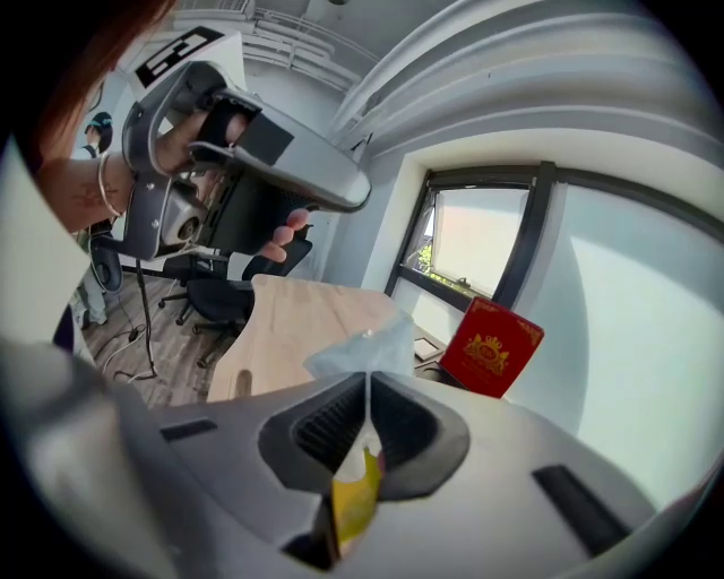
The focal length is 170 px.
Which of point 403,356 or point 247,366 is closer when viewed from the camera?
point 403,356

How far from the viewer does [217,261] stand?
1.040 meters

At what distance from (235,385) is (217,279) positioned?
1.213m

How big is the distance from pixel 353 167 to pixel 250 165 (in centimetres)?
5.5

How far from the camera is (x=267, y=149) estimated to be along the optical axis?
2.41 inches

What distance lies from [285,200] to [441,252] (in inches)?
56.17

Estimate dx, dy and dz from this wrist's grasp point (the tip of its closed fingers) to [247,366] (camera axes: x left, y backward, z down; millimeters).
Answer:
(245, -185, 113)

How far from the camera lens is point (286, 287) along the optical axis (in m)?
0.734

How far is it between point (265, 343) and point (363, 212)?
4.821 feet

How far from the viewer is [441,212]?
1.301 meters

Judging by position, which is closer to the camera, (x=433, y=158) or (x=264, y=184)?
(x=264, y=184)

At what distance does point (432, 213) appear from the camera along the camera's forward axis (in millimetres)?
1326

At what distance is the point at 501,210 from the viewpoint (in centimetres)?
87.0

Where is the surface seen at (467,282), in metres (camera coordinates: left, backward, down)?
(-0.713, -1.109, -0.037)

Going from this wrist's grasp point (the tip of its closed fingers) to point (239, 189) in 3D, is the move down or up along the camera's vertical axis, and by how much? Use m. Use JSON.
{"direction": "up", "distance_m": 0.120}

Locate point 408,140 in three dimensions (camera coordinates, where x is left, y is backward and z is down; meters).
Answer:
(-0.332, -1.100, -1.186)

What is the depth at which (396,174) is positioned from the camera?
1.185m

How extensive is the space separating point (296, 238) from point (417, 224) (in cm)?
99.3

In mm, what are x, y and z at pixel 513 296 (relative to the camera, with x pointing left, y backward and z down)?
(-702, -674, 46)

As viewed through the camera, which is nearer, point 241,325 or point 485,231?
point 485,231

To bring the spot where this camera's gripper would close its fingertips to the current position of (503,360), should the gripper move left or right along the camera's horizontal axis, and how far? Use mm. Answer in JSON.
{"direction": "right", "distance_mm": 287}

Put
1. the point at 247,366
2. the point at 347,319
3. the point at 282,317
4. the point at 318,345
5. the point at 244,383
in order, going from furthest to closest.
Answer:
the point at 347,319
the point at 282,317
the point at 318,345
the point at 247,366
the point at 244,383

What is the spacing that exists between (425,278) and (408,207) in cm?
60.3

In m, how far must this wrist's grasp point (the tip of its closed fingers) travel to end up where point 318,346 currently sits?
0.373

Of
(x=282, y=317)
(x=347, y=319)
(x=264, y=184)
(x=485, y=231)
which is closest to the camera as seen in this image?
(x=264, y=184)

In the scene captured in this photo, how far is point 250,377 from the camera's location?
0.901ft

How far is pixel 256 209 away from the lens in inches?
4.05
